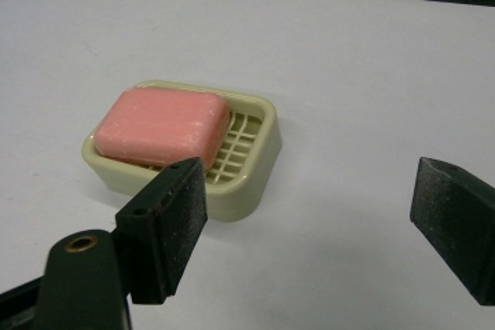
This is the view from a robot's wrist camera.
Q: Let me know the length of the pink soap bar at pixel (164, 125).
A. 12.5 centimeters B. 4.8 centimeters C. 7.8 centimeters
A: C. 7.8 centimeters
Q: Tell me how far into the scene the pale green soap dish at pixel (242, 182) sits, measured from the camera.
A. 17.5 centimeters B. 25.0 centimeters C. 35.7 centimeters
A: A. 17.5 centimeters
